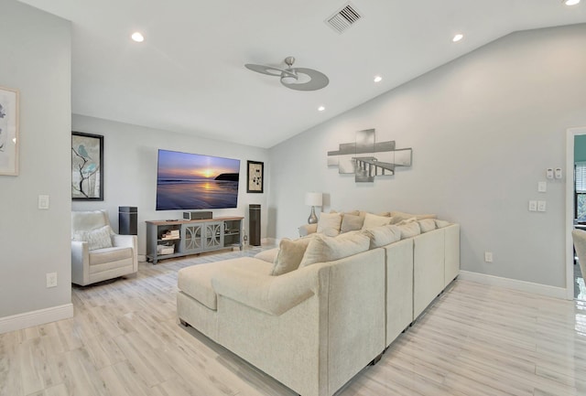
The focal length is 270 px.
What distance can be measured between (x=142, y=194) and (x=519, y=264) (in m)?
5.84

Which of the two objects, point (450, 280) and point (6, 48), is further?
point (450, 280)

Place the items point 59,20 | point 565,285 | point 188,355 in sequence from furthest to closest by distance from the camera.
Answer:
point 565,285
point 59,20
point 188,355

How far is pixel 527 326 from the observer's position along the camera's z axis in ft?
8.34

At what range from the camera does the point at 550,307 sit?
2.98m

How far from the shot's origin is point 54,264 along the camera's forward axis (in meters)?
2.60

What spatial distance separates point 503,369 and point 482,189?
263cm

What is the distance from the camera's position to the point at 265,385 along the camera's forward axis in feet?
5.64

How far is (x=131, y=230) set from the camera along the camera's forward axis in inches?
168

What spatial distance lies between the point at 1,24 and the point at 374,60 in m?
3.96

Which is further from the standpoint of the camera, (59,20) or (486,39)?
(486,39)

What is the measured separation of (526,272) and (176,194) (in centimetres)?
555

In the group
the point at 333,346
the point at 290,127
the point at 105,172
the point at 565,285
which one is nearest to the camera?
the point at 333,346

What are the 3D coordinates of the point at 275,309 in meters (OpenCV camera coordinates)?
(-0.10, 0.65, 1.57)

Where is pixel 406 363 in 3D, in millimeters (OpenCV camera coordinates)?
(820, 1201, 1957)

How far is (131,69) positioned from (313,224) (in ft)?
12.1

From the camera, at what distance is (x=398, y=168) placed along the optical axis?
462cm

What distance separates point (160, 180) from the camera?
15.9 ft

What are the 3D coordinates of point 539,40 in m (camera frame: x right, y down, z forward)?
(3.15, -2.01, 3.45)

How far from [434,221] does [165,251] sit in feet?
14.0

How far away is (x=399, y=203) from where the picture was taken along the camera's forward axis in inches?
181

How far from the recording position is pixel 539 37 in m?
3.45

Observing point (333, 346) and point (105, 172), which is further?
point (105, 172)
